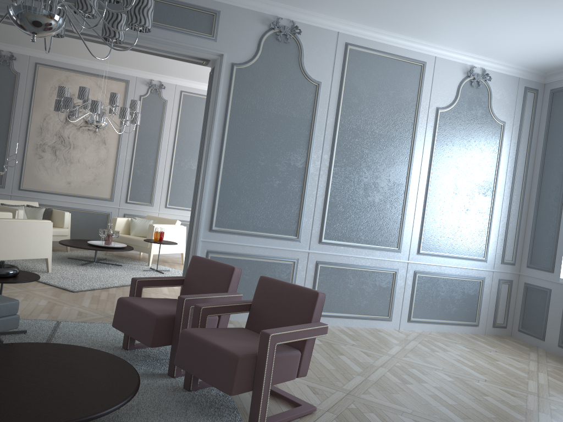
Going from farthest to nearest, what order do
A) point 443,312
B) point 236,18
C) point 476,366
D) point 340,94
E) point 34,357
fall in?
point 443,312 → point 340,94 → point 236,18 → point 476,366 → point 34,357

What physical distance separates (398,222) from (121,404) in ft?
11.0

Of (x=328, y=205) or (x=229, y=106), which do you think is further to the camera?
(x=328, y=205)

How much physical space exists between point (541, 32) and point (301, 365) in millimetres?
3398

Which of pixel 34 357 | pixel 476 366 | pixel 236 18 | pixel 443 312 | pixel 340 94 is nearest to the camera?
pixel 34 357

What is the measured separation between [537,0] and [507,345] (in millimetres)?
3049

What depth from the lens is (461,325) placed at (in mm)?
4898

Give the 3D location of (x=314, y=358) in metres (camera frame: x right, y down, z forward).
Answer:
(0.23, 1.11, 3.45)

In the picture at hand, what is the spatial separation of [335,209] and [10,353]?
2906 mm

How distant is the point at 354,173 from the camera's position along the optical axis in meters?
4.50

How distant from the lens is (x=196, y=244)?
4.11m

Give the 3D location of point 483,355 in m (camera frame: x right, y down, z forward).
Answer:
(1.72, 1.31, 4.15)

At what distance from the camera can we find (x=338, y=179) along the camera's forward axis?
445 cm

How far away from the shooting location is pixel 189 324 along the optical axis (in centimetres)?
284

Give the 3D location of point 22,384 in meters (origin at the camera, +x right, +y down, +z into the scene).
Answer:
(-1.00, 0.70, 1.88)

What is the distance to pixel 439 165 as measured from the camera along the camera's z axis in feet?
15.6

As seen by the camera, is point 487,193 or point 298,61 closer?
point 298,61

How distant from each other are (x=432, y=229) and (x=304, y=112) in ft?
5.61

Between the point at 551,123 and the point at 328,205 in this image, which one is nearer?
the point at 328,205

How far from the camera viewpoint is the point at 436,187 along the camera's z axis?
4.76 m

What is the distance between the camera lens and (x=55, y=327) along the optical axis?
335cm

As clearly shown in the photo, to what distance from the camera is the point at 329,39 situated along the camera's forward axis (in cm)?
437

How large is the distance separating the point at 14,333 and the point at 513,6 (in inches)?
163
